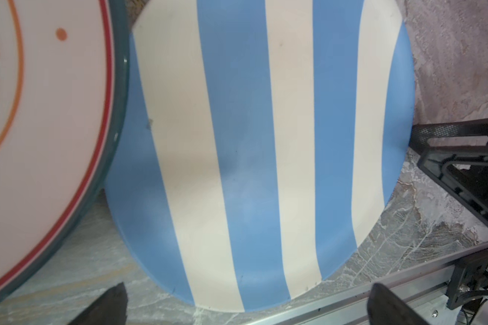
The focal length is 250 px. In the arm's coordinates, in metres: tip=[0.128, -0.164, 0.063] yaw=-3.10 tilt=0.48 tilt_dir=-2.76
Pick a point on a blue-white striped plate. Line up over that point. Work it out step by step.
Blue-white striped plate: pixel (253, 175)
Going straight down, the gripper lands at: (203, 225)
Gap right in the image ≈ 0.032 m
Gap up in the image ≈ 0.022 m
Image right, in the arm's axes = (cos(yaw), sin(yaw)) = (cos(-3.10), sin(-3.10)) = (-0.999, -0.042)
Image up, in the arm's axes = (-sin(yaw), cos(yaw)) = (0.042, -0.999)
Move = gap right × image right + gap up × image up = 0.032 × (-0.999, -0.042) + 0.022 × (0.042, -0.999) = (-0.031, -0.023) m
Goal = tip + move = (0.128, -0.164) + (-0.031, -0.023) = (0.097, -0.187) m
Distance to move = √((-0.031)² + (-0.023)²) = 0.039 m
Lined up before the move (within 0.02 m)? 0.039 ≥ 0.02, so no
